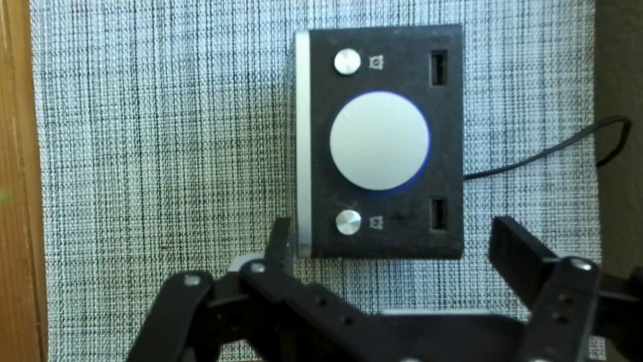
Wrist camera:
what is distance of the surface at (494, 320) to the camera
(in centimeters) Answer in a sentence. The camera sees the surface at (494, 320) at a depth of 9 cm.
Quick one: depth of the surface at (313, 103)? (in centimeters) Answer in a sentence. The estimated depth of the surface at (313, 103) from the camera is 14 cm.
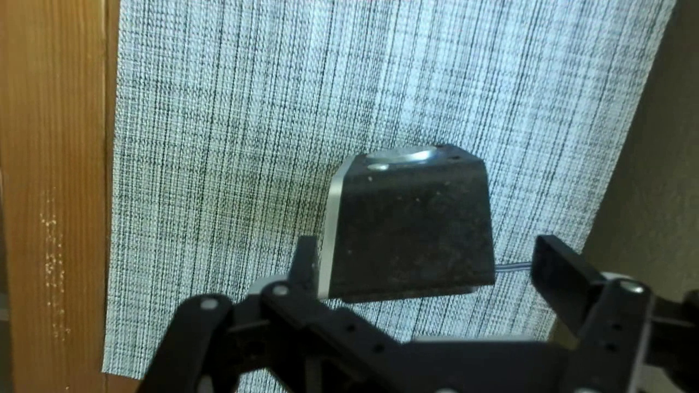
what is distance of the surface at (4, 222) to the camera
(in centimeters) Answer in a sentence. The camera sees the surface at (4, 222) at a depth of 30 cm.
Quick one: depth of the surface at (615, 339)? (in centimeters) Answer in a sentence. The estimated depth of the surface at (615, 339) from the camera is 9 cm.
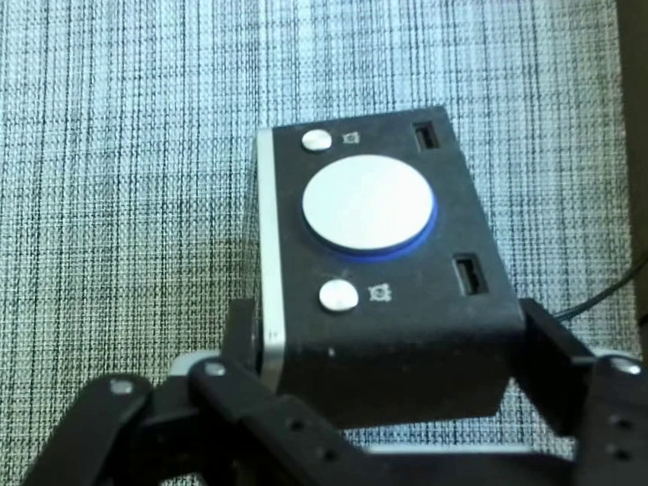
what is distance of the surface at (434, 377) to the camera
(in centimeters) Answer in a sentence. The camera sees the surface at (434, 377) at a depth of 15 cm.
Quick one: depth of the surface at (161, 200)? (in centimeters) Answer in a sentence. The estimated depth of the surface at (161, 200) from the camera is 25 cm.
